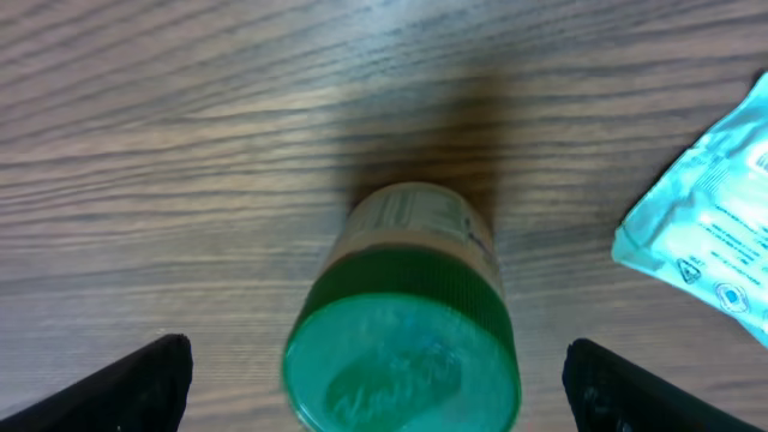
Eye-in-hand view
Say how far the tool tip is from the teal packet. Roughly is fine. 14 centimetres
